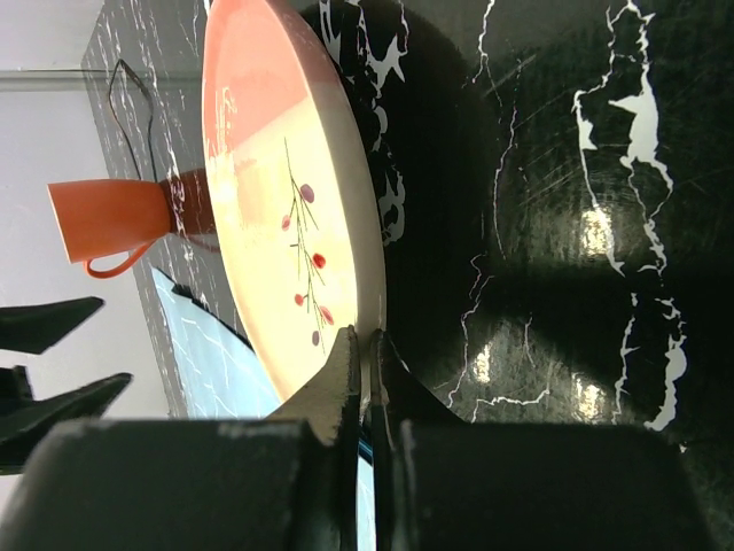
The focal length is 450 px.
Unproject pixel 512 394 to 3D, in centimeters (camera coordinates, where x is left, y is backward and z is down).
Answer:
(-4.6, -14.5, 3.7)

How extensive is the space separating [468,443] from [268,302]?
0.26 metres

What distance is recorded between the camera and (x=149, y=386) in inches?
39.69

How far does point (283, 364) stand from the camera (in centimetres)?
26.6

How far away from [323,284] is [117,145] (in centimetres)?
61.4

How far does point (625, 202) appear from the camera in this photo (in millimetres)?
102

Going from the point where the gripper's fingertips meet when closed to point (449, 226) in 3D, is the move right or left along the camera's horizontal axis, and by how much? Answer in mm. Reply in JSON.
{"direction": "right", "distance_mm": 28}

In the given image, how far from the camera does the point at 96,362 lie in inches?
36.96

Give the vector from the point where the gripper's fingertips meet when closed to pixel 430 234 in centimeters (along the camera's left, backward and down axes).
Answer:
(-2.3, -1.0, -3.5)

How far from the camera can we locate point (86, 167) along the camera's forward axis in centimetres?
86.2

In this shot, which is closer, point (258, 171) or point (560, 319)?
point (560, 319)

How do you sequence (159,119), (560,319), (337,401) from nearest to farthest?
(337,401) < (560,319) < (159,119)

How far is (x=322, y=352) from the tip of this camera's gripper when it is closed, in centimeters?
8.3

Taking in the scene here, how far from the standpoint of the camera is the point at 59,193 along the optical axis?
43.1 centimetres

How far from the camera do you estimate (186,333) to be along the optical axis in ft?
1.88

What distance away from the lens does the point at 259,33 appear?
0.19 meters

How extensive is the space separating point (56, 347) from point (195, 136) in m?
0.78

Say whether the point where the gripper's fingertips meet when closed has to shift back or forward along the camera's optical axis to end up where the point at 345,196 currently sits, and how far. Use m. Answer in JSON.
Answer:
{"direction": "back", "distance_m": 0.018}

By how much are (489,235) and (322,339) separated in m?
0.12

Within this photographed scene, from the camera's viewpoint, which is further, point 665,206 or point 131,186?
point 131,186

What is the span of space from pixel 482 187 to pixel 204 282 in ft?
1.19

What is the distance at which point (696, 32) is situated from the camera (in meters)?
0.08

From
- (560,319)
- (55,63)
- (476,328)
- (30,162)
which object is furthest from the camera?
(30,162)

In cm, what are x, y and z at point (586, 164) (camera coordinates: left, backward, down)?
(-5.2, -10.7, -2.8)

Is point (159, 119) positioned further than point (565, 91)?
Yes

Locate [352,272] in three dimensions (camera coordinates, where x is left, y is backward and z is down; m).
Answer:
(0.006, -0.135, -0.002)
